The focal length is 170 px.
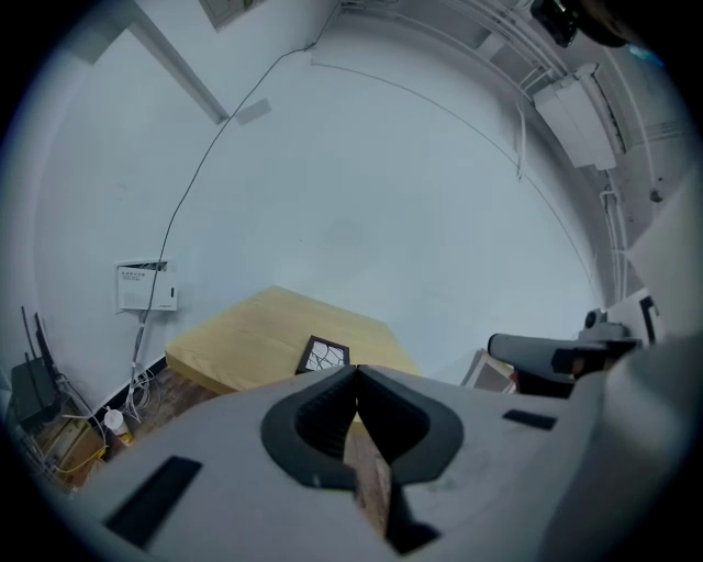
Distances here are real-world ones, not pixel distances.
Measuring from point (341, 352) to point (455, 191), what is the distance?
982mm

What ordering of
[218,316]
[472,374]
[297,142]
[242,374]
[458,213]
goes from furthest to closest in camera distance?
[472,374] > [458,213] > [297,142] > [218,316] > [242,374]

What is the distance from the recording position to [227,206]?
66.4 cm

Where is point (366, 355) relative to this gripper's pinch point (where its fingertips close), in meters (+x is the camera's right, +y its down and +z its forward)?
(0.032, 0.164, 0.349)

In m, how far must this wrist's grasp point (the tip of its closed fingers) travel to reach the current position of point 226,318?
0.408

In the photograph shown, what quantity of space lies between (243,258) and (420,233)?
2.898ft

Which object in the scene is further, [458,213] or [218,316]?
[458,213]

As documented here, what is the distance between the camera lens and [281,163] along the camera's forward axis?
2.176 ft

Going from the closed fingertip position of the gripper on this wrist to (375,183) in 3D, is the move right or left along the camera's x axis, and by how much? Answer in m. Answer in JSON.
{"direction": "right", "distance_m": 0.101}

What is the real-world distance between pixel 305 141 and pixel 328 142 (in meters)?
0.115

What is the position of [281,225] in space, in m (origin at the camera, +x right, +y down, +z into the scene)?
(-0.328, -0.257, 0.713)

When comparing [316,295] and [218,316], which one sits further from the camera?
[316,295]

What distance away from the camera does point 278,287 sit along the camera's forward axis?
0.743 metres

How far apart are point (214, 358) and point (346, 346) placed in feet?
1.040

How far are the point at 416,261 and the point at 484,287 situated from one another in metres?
0.531

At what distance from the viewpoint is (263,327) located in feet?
1.282

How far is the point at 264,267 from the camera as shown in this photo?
0.733 metres

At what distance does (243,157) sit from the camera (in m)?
0.631

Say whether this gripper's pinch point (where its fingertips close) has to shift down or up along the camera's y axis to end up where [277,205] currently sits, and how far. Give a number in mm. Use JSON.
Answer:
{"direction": "up", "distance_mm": 404}

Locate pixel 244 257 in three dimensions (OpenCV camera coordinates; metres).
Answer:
(-0.522, -0.114, 0.715)

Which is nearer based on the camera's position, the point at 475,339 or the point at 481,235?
the point at 481,235

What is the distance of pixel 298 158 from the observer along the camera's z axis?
0.669 meters

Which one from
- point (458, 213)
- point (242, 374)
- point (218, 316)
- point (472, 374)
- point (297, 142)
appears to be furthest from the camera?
point (472, 374)

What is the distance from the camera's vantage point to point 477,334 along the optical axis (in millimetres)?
933

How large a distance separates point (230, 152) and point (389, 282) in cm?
108.4

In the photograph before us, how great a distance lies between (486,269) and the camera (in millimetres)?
864

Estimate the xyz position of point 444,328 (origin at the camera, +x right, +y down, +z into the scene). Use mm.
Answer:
(545, 285, 890)
